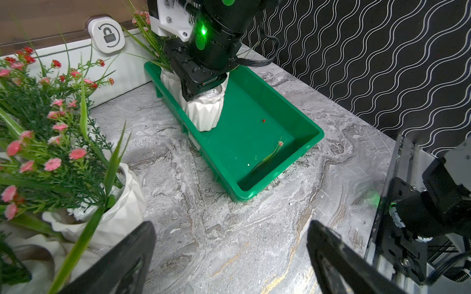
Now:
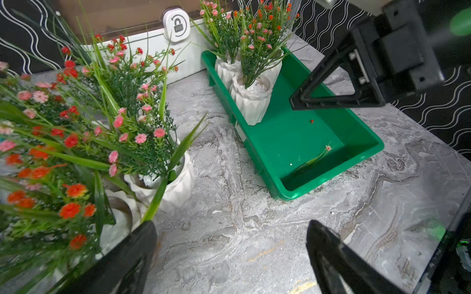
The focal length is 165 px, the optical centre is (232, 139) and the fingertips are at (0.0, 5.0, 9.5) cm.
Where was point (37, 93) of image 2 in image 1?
out of view
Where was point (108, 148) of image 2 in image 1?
[4, 185]
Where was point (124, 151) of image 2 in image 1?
[31, 184]
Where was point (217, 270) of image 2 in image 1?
out of view
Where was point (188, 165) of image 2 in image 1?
[132, 186]
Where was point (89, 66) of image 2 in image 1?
out of view
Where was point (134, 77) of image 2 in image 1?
[50, 94]
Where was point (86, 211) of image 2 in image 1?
out of view
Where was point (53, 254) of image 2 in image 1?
out of view
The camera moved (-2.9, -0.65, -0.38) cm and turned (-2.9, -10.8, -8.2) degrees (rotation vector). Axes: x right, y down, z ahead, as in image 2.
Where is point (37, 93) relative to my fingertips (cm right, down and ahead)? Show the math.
Same point in image 1: out of view, so can't triangulate
Depth ~ 15.6 cm
Right of the camera ~ -18.5 cm
Down from the camera ~ -4.0 cm
From the fingertips = (right, down, depth) - fingertips = (-18.5, -4.0, 15.6) - (0.0, 5.0, 9.5) = (-18.5, -9.0, 6.1) cm
Would closing now pinch that exact spot? no
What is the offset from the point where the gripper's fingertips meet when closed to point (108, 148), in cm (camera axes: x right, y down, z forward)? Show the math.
Same point in image 1: (4, 185)
Lens distortion: small
Corrected for the turn = (4, 185) rotated by (2.9, 10.8, 8.2) degrees = (75, 144)
Disparity in x = 75 - 108 = -33 px
Pixels from centre = 75 - 232 = -157 px
Depth = (focal length * move right - pixels from centre * move ahead) / disparity = (165 * (-2.9) - (-157) * (-0.38)) / (-33) = (-478.5 - 59.66) / (-33) = -538.16 / (-33) = 16.3 cm
Right of the camera = (x - centre x) * depth / focal length = (108 - 232) * 16.3 / 165 = -12.2 cm
Down from the camera = (y - centre y) * depth / focal length = (148 - 139) * 16.3 / 165 = 0.9 cm
From the fingertips = (right, down, depth) - fingertips = (-12.2, 0.9, 16.3) - (0.0, 5.0, 9.5) = (-12.2, -4.1, 6.8) cm
Would closing now pinch that exact spot? no
